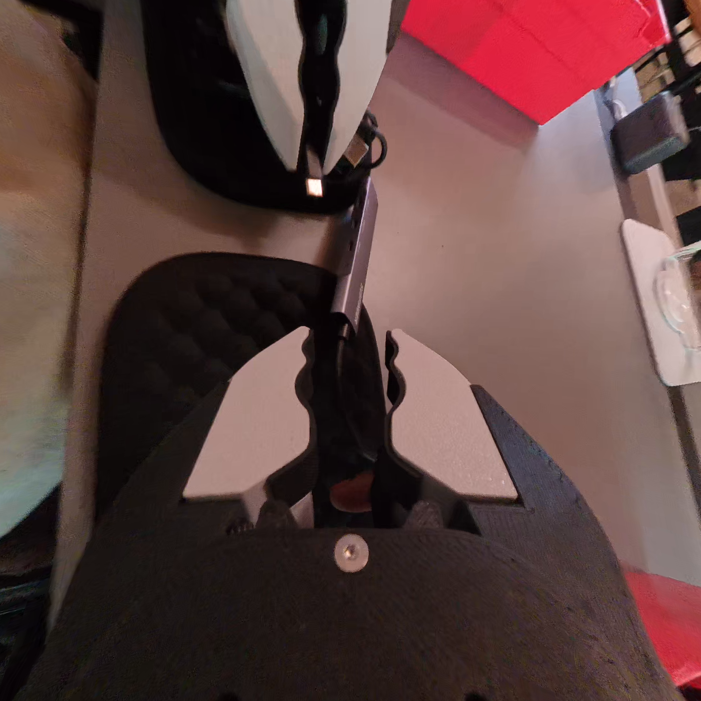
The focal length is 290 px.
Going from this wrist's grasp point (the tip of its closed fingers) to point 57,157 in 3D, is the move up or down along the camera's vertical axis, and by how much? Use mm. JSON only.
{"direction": "up", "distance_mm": 76}

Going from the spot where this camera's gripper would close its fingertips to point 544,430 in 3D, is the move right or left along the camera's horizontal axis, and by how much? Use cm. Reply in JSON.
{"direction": "right", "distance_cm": 16.4}

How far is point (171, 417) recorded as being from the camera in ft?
0.381

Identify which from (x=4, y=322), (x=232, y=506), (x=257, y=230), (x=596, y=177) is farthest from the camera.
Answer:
(x=596, y=177)

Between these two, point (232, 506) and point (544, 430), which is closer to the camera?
point (232, 506)

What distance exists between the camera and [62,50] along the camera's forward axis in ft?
0.481

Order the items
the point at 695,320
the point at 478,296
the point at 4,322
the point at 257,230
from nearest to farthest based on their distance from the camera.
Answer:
the point at 4,322 < the point at 257,230 < the point at 478,296 < the point at 695,320

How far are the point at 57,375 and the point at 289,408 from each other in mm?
113

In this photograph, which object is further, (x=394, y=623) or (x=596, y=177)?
(x=596, y=177)

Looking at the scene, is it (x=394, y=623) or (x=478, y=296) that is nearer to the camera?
(x=394, y=623)

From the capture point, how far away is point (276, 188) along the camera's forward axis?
16.3cm

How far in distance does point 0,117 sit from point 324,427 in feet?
0.604

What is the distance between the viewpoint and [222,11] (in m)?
0.114

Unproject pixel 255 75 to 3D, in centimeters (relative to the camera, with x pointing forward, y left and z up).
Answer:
(11.8, 3.8, 11.0)

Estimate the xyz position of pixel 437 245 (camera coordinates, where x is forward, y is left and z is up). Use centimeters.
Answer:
(23.3, -6.9, 8.3)

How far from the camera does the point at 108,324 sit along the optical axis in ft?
0.423

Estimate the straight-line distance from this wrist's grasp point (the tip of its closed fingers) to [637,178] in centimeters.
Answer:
60.7

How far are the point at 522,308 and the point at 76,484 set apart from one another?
31.6cm

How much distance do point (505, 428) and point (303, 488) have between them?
0.181 ft

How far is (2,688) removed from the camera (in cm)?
16.5

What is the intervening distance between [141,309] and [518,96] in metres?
0.411

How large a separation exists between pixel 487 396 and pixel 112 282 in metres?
0.162

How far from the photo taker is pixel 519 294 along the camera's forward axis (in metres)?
0.268

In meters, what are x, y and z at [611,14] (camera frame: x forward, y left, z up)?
(0.238, -0.211, 0.272)

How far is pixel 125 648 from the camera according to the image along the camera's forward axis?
40 millimetres

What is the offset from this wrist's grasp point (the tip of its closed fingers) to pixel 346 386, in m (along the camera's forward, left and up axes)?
(0.009, 0.002, -0.027)

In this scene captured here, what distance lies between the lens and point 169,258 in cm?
13.6
